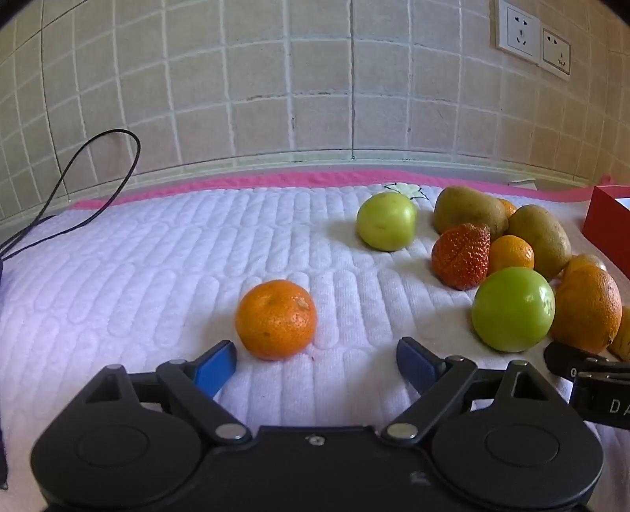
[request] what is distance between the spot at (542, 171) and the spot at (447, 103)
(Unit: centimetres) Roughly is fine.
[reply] 22
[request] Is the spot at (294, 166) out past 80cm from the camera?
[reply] no
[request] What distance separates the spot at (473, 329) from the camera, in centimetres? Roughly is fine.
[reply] 15
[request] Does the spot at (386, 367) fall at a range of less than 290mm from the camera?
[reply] yes
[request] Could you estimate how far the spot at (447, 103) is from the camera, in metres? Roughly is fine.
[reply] 0.31
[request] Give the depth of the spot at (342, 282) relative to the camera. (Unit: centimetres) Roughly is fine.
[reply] 19
